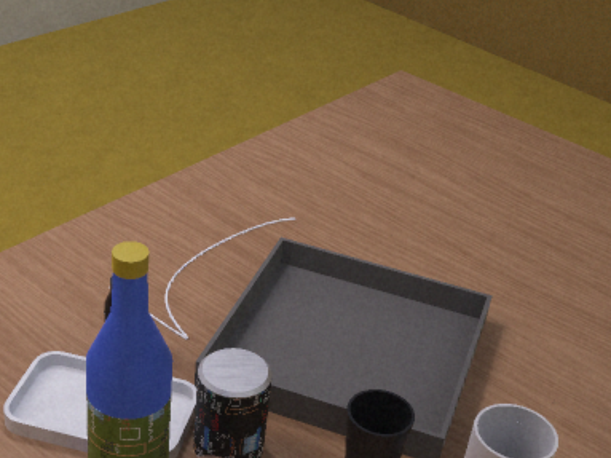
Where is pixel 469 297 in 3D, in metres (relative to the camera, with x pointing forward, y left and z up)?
(1.312, -0.206, -0.086)

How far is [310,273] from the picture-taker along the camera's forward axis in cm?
136.7

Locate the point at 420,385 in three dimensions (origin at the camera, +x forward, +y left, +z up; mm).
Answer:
(1203, -133, -181)

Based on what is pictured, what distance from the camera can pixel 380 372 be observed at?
1214 millimetres

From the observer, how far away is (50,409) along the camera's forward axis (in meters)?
1.103

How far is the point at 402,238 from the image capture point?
146.7 centimetres

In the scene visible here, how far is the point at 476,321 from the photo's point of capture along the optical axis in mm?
1318

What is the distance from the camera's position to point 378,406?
1046 millimetres

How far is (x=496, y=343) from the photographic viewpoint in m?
1.289

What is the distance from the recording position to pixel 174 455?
1.062 m

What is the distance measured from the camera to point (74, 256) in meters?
1.348

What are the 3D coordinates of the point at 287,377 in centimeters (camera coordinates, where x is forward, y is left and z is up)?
(118.9, 2.0, -17.0)
